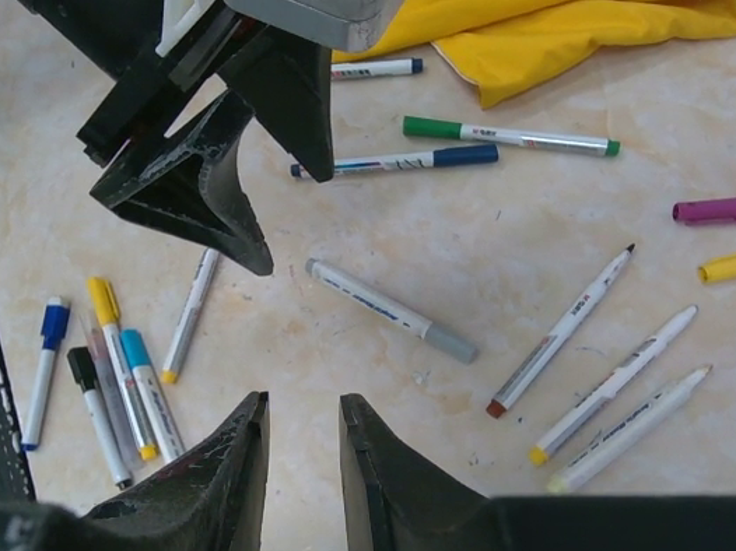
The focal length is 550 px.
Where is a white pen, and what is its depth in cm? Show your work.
Pixel: (651, 348)
Endpoints: (531, 461), (695, 306)
Span in pixels = sqrt((695 - 531)**2 + (461 - 306)**2) = 226 px
Physical span ~ 13.0 cm
Depth = focal length * physical span / span in pixels = 550 * 13.0 / 226 = 31.6 cm
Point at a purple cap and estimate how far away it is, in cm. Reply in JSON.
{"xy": [722, 211], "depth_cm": 31.7}
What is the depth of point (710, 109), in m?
0.347
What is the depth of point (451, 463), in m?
0.318
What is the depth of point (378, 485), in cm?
8.5
